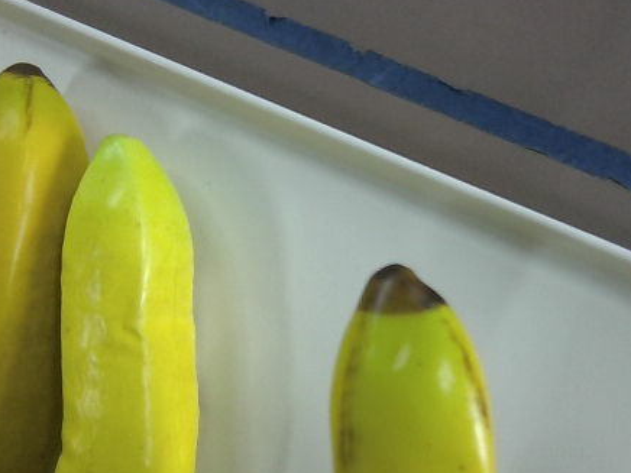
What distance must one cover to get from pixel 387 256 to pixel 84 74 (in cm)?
11.9

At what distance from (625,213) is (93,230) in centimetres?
14.8

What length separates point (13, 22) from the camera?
0.235 metres

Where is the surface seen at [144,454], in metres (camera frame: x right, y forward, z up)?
(-0.045, 0.183, -0.057)

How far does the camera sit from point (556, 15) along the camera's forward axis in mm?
193

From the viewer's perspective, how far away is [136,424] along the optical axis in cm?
18.3

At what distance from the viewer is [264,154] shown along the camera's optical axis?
0.213 m

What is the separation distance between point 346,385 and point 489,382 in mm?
78

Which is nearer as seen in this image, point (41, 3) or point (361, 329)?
point (361, 329)

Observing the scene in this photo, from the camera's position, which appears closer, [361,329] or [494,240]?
[361,329]

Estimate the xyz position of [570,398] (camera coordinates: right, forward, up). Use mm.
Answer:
(72, 189, -46)

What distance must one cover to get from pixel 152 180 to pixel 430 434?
4.30 inches

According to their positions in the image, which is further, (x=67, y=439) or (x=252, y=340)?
(x=252, y=340)

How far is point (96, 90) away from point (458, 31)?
12.0cm

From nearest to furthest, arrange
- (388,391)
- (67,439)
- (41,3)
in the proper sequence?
(388,391) → (67,439) → (41,3)

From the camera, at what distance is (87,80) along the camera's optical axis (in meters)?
0.229

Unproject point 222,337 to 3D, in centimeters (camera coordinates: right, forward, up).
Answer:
(-2.9, 21.7, -3.2)

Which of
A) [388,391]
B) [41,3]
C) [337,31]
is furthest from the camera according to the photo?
[41,3]

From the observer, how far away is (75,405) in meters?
0.185

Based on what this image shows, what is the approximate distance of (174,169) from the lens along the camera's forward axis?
221 mm

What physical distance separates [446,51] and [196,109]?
0.268 feet

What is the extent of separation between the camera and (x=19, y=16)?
0.233 m

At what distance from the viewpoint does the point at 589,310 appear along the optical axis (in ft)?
0.615
